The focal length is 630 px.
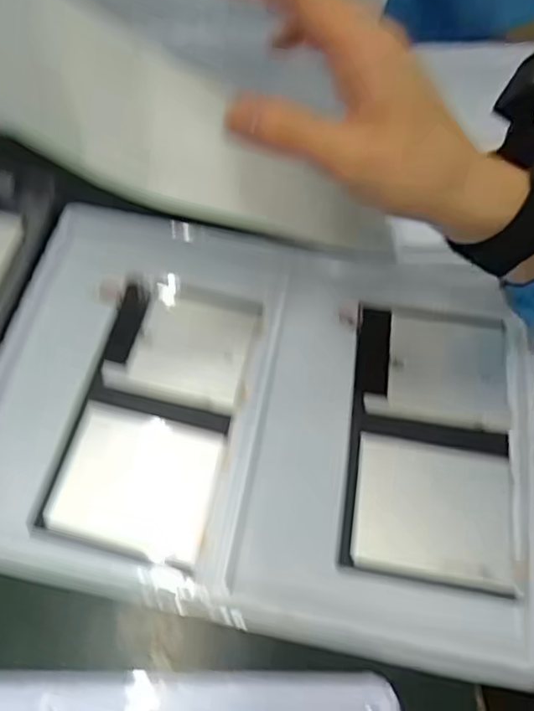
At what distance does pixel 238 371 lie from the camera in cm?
39.3

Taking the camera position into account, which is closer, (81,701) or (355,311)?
(81,701)

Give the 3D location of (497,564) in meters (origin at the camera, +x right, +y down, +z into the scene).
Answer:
(0.120, 0.111, 0.340)

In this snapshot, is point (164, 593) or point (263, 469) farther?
point (263, 469)

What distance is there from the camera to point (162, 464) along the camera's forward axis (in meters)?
0.35

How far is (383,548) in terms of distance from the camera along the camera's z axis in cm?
34.0

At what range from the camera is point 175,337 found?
400mm

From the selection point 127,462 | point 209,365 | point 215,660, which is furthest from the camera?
point 209,365

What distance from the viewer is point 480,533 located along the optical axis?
1.148 feet

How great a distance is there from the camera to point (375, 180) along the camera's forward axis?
0.31 metres

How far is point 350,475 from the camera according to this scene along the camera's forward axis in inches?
14.23

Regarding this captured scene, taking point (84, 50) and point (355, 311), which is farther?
point (355, 311)

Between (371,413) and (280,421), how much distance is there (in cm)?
5.6

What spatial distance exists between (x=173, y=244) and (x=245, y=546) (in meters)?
0.21

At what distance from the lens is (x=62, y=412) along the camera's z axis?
0.37m

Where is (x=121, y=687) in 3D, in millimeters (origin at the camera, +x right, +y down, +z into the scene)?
(-66, 151, 273)

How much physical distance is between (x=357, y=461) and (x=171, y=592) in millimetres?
128

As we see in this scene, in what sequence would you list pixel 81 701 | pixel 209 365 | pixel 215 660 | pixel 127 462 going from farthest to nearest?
pixel 209 365 → pixel 127 462 → pixel 215 660 → pixel 81 701

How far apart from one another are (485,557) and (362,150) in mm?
217

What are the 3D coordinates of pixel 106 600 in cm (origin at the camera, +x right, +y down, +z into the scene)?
(-8.5, 13.0, 32.1)

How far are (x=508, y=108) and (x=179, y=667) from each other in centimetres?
33.2

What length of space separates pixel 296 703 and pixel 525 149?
291 mm

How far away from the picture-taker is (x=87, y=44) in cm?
31.6
